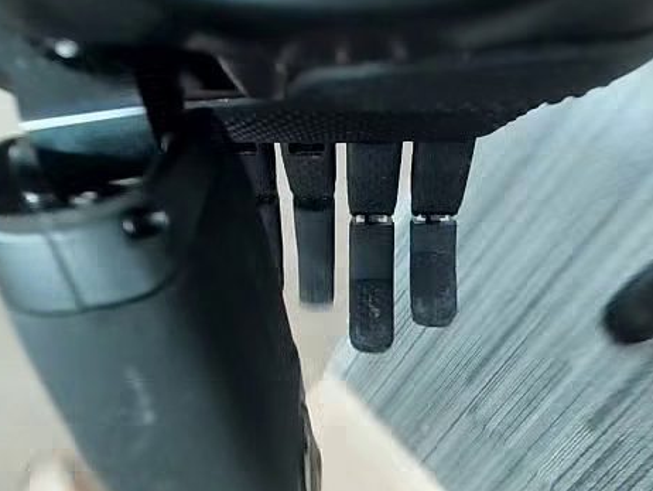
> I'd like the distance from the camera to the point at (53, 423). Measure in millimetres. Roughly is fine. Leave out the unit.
331
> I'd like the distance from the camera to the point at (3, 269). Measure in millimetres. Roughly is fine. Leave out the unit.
42
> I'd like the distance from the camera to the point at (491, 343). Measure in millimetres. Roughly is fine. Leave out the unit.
611
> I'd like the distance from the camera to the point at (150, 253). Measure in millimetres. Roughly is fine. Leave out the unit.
43
